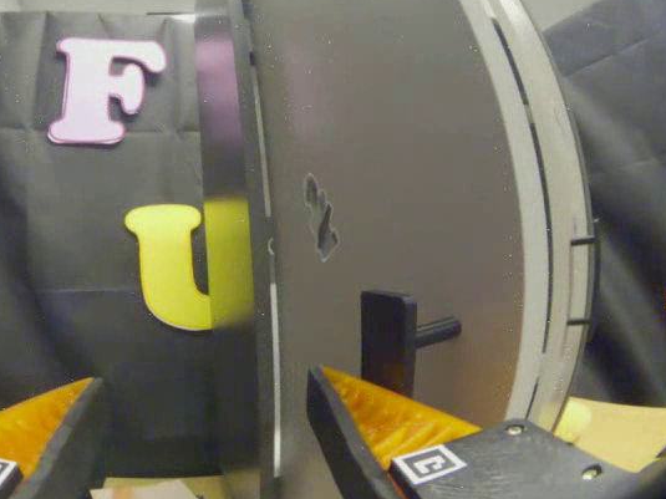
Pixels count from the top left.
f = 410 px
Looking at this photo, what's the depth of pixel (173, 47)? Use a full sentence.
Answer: The camera sees pixel (173, 47) at a depth of 84.0 cm.
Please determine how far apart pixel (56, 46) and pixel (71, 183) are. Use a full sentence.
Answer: In the real scene, pixel (56, 46) and pixel (71, 183) are separated by 42.6 cm, point to point.
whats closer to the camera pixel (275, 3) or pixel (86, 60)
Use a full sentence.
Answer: Looking at pixel (275, 3) and pixel (86, 60), what sits nearer the lens is pixel (275, 3).
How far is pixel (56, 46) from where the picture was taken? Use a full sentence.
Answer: The camera sees pixel (56, 46) at a depth of 66.8 cm.
